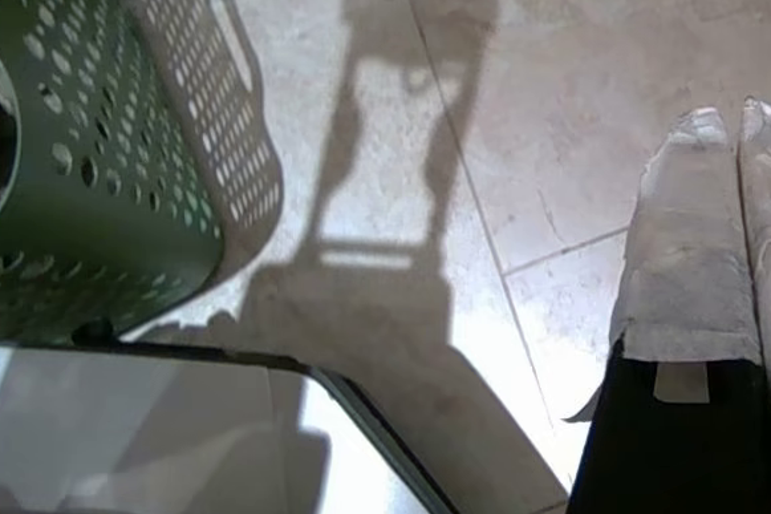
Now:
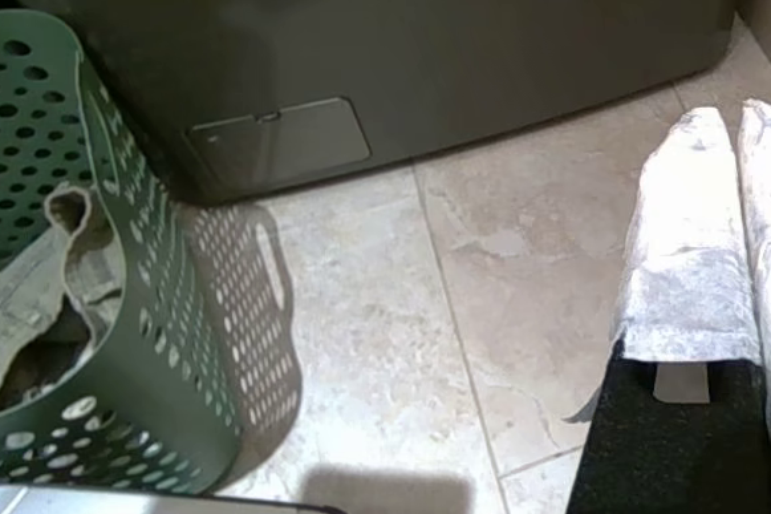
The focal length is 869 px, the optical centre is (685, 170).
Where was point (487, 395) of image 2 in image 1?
[485, 185]
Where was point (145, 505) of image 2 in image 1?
[101, 363]
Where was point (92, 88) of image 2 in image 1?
out of view
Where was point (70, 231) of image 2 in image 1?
out of view
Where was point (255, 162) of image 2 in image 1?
out of view
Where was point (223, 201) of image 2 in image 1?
out of view
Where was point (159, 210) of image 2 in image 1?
out of view
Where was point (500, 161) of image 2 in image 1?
out of view
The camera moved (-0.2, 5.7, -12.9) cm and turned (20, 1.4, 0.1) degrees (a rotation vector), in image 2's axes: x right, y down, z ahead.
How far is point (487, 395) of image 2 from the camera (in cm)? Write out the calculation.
In image 1: (485, 185)
Lens distortion: small
Corrected for the turn = (485, 185) rotated by (-20, -1.4, -0.1) degrees = (447, 505)
Parallax in y = 505 - 395 = 110 px
Pixels from centre = 505 - 170 = 335 px
Depth = (focal length × move down - pixels from centre × move ahead) / parallax = (869 × 5.7 - 335 × (-12.9)) / 110 = (4953.3 - (-4321.5)) / 110 = 9274.8 / 110 = 84.3 cm
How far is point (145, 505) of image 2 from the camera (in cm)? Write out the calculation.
In image 1: (101, 363)
Lens distortion: too large to triangulate
Depth ≈ 54.5 cm
